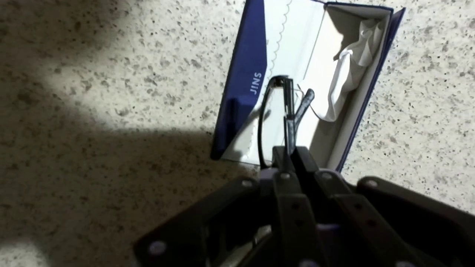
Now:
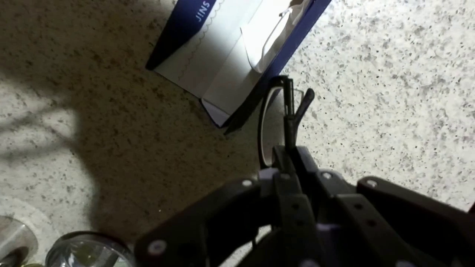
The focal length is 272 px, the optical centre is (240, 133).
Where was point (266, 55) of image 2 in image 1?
[336, 103]
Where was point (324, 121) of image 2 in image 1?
[404, 142]
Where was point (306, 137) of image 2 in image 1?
[390, 164]
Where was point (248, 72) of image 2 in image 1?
[316, 125]
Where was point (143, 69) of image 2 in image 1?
[207, 160]
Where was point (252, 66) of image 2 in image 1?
[321, 118]
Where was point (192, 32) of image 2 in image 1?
[250, 107]
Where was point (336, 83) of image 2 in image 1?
[407, 101]
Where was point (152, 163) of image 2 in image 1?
hidden
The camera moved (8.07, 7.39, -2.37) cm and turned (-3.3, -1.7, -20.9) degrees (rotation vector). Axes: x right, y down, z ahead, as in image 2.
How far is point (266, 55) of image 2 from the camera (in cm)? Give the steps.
Match in image 1: (336, 103)
Lens distortion: small
Corrected for the turn = (336, 103) rotated by (3.3, 1.7, 20.9) degrees = (353, 125)
Shift in x = 353 - 266 = 87 px
Pixels from centre = 353 - 240 = 113 px
Depth = (focal length × move right - pixels from centre × move ahead) / shift = (272 × 8.07 - 113 × (-2.37)) / 87 = (2195.04 - (-267.81)) / 87 = 2462.85 / 87 = 28.3 cm
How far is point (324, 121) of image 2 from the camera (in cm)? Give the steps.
Match in image 1: (404, 142)
Lens distortion: small
Corrected for the turn = (404, 142) rotated by (3.3, 1.7, 20.9) degrees = (402, 187)
Shift in x = 402 - 324 = 78 px
Pixels from centre = 402 - 240 = 162 px
Depth = (focal length × move right - pixels from centre × move ahead) / shift = (272 × 8.07 - 162 × (-2.37)) / 78 = (2195.04 - (-383.94)) / 78 = 2578.98 / 78 = 33.1 cm
